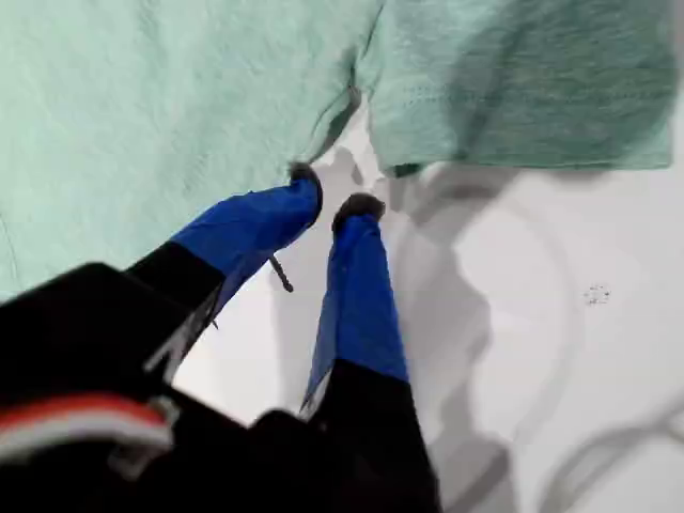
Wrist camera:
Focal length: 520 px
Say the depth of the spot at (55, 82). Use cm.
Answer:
22.1 cm
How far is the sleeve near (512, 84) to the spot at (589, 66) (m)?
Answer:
0.019 m
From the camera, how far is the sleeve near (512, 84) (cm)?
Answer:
14.7 cm
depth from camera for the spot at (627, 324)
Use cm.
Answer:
14.6 cm
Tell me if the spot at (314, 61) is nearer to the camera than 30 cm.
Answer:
yes
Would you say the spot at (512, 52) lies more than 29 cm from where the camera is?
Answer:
no
